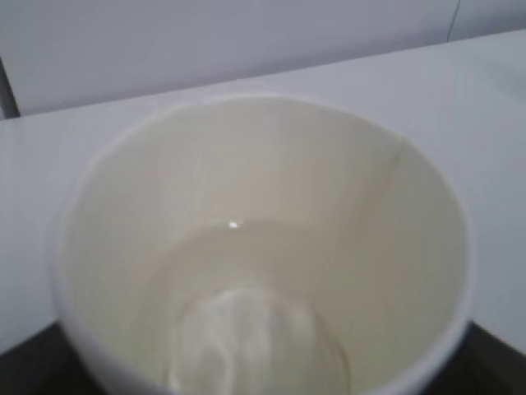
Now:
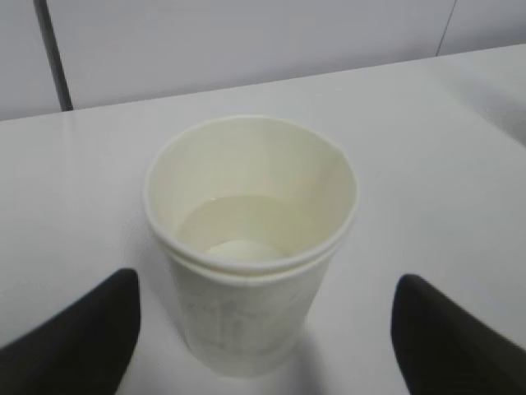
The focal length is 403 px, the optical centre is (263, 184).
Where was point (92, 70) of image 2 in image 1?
[40, 65]
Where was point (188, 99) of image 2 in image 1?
[165, 99]
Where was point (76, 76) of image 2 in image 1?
[20, 74]
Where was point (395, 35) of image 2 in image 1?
[403, 19]
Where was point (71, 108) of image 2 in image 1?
[18, 114]
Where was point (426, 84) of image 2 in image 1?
[445, 71]
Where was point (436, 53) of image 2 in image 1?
[447, 40]
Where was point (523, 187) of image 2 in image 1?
out of view
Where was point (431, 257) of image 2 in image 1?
[508, 290]
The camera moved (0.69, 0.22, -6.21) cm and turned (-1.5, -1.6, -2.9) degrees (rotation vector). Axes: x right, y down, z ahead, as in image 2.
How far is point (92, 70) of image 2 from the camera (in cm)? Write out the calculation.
In image 1: (40, 65)
Lens distortion: small
Without the rotation = (40, 65) rotated by (1.5, 1.6, 2.9) degrees = (59, 44)
Parallax in x = 59 - 92 = -33 px
Pixels from centre = 59 - 263 = -204 px
Depth = (focal length * move right - pixels from centre * move ahead) / parallax = (403 * 0.69 - (-204) * (-6.21)) / (-33) = (278.07 - 1266.84) / (-33) = -988.77 / (-33) = 30.0 cm
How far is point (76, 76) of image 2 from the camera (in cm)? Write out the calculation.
In image 1: (20, 74)
Lens distortion: small
Without the rotation = (20, 74) rotated by (1.5, 1.6, 2.9) degrees = (39, 53)
Parallax in x = 39 - 76 = -37 px
Pixels from centre = 39 - 263 = -224 px
Depth = (focal length * move right - pixels from centre * move ahead) / parallax = (403 * 0.69 - (-224) * (-6.21)) / (-37) = (278.07 - 1391.04) / (-37) = -1112.97 / (-37) = 30.1 cm
